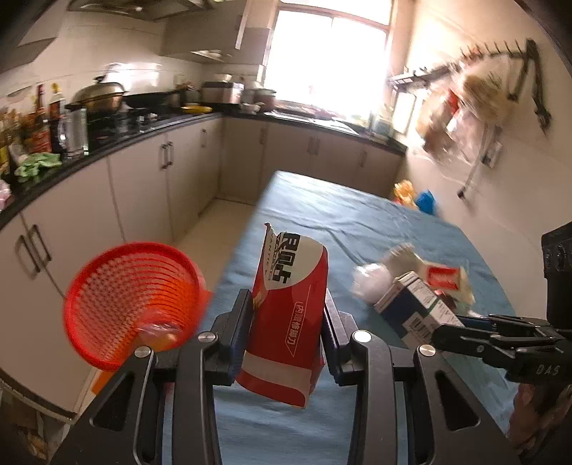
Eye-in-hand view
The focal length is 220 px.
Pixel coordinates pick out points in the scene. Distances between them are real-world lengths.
Measured point to point, point (214,195) and point (323,339) are 1.85 m apart.
Looking through the camera, point (214,147) is about 1.48 m away.
Point (366,407) appears at a camera distance of 0.05 m.
Point (323,339) is at a depth of 0.09 m.
From point (408,131) to point (374,222) it is 1.42 m.
Looking through the camera, point (408,131) is about 1.39 m away.
The additional distance from the camera to point (281,79), beyond point (374,222), is 1.24 m.
